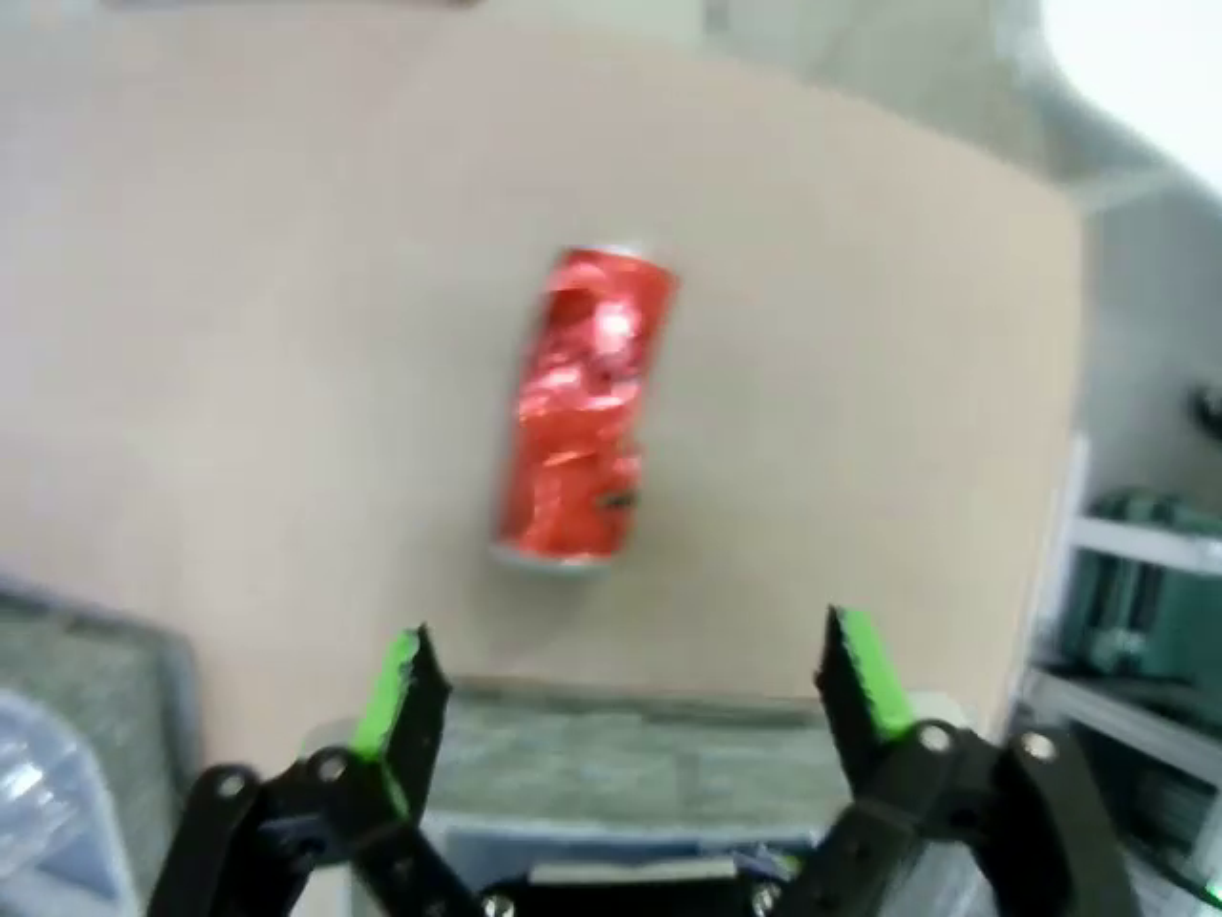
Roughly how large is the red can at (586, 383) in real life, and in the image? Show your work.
Actual span ≈ 13.1 cm
Edges: (552, 572), (612, 246)
Span in the image = √((612 - 552)² + (572 - 246)²) = 331 px
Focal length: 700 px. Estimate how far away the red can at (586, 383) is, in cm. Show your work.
Distance from the camera = focal length · actual span / span in the image = 700 · 13.1 / 331 = 27.7 cm
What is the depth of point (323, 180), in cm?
29.0
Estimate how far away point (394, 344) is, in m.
0.300
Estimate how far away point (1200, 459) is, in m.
1.340
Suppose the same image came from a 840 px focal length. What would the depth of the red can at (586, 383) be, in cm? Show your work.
Distance from the camera = focal length · actual span / span in the image = 840 · 13.1 / 331 = 33.2 cm
